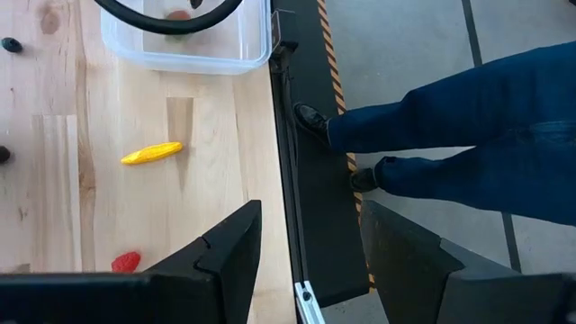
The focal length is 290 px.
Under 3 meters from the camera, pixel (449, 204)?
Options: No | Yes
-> Yes
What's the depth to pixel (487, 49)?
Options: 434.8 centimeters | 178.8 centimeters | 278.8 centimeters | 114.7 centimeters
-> 178.8 centimeters
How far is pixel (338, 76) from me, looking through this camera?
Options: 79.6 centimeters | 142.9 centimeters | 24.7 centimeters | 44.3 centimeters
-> 142.9 centimeters
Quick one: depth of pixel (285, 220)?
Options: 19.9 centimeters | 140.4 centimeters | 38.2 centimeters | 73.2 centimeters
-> 38.2 centimeters
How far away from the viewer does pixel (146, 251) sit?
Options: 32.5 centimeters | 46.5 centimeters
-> 32.5 centimeters
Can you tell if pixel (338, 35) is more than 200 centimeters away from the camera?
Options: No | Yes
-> No
